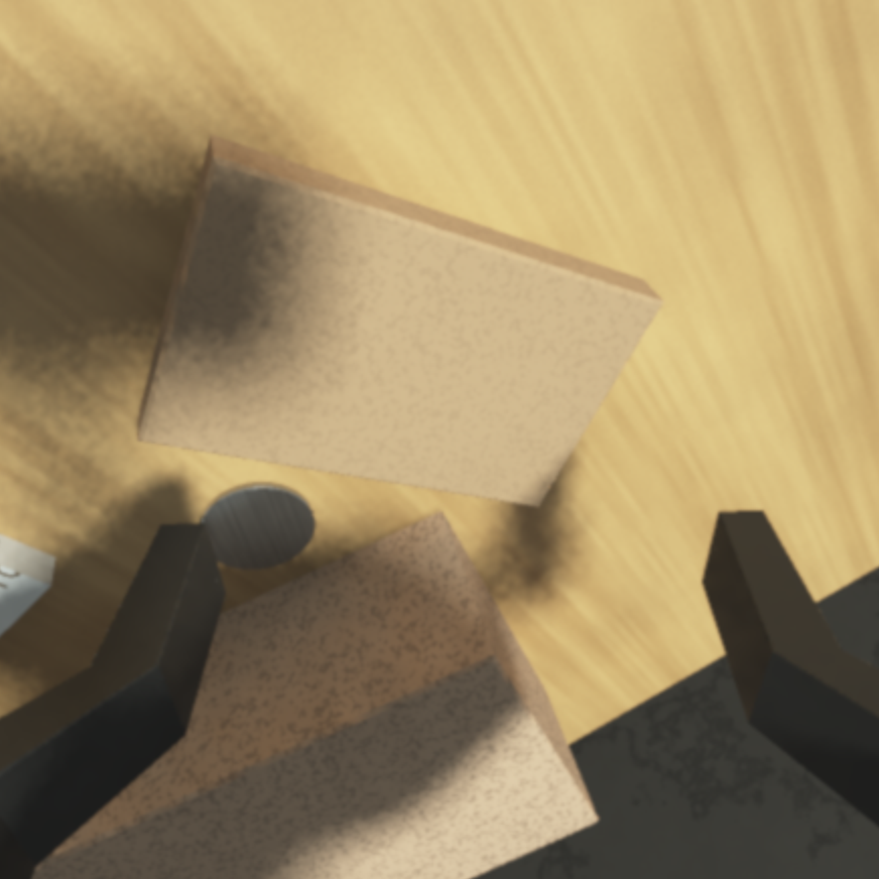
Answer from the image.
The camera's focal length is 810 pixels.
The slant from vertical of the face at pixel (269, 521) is 90 deg.
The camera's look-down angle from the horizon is 49 deg.
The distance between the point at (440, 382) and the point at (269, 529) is 5 centimetres.
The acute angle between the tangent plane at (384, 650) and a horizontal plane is 90 deg.
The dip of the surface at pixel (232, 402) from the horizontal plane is 0 deg.
